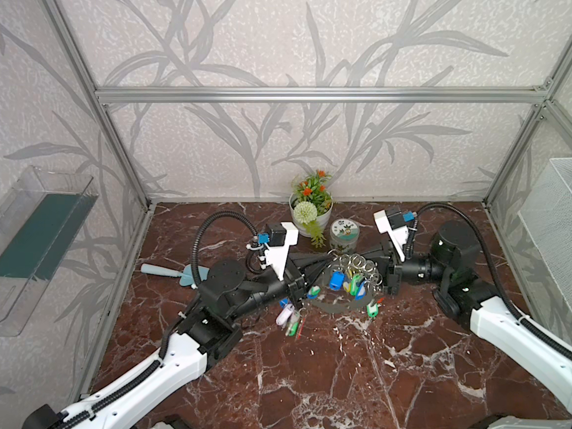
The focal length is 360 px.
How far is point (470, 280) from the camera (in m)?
0.63
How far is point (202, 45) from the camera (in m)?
0.90
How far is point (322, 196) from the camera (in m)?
1.06
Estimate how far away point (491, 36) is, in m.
0.88
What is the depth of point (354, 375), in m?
0.86
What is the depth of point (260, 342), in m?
0.92
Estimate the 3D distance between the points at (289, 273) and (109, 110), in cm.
77.0
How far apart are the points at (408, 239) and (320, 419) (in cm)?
45.9
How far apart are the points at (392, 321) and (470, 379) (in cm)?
21.9
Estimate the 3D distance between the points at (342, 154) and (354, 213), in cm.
19.8
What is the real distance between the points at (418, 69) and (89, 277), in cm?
103.4
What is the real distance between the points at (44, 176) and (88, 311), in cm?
38.0
